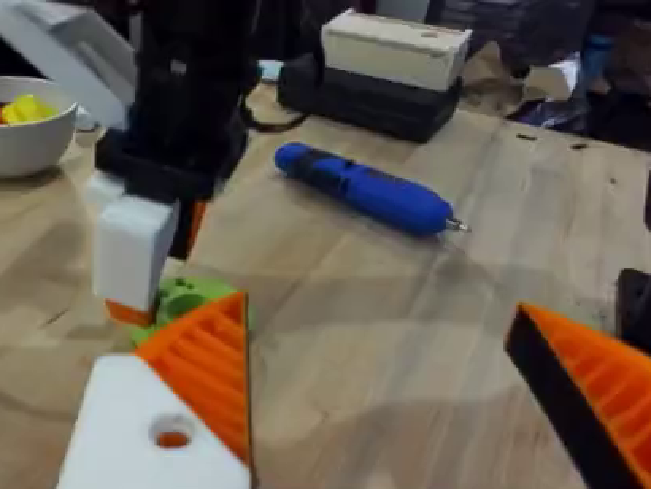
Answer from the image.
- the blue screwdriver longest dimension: 0.222 m
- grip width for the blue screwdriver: 0.043 m
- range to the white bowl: 0.557 m
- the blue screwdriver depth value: 0.567 m
